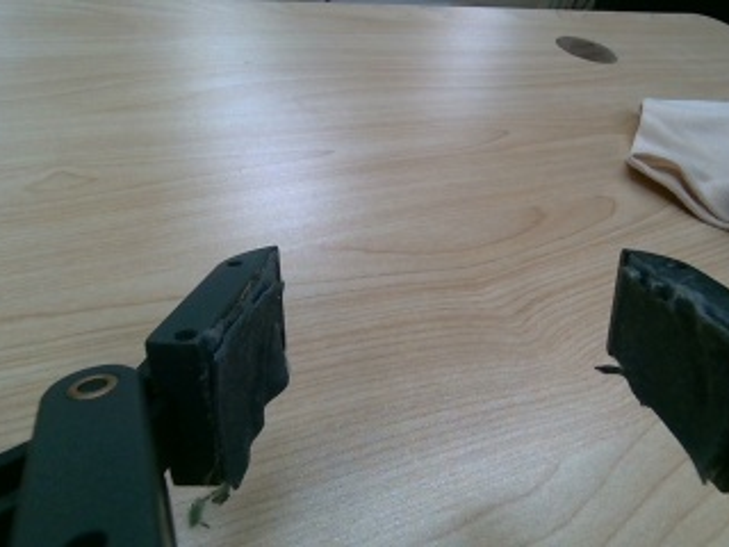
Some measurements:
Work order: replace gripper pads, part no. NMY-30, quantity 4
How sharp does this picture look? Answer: It looks a little soft and grainy, without much fine detail.
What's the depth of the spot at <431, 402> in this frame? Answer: 13.7 centimeters.
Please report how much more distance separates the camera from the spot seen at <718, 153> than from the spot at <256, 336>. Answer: 15.9 centimeters.
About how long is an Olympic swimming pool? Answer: 50 metres
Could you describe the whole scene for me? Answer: Two dark, worn gripper jaws reach in over a light wood-grain tabletop. A pale cloth lies near the right edge, and there is a dark round spot on the surface toward the far right. The rest of the visible tabletop is mostly bare.
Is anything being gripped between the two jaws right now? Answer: No, the jaws are open and empty.
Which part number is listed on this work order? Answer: NMY-30
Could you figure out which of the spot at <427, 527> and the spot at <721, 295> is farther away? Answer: The spot at <427, 527>.
